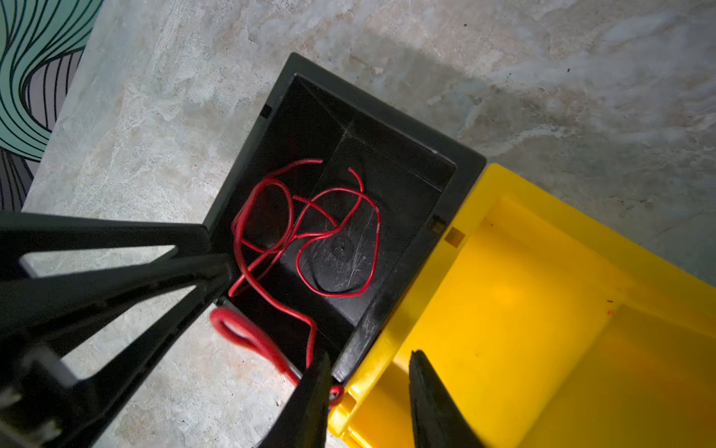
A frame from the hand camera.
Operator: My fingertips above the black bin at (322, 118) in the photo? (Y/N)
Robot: N.
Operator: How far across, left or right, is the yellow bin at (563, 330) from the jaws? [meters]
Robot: 0.126 m to the right, roughly.
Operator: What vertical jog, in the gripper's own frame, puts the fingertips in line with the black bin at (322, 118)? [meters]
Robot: The gripper should go 0.068 m up.
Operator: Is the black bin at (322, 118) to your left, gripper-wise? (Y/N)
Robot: Y
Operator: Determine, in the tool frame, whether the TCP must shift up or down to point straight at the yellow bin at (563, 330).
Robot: The gripper should go down.
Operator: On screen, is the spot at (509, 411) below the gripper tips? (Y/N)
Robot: Y.
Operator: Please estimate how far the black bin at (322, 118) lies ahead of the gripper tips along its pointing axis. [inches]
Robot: The black bin at (322, 118): 5.0 in.
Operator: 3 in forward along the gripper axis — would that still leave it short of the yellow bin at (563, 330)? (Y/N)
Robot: N
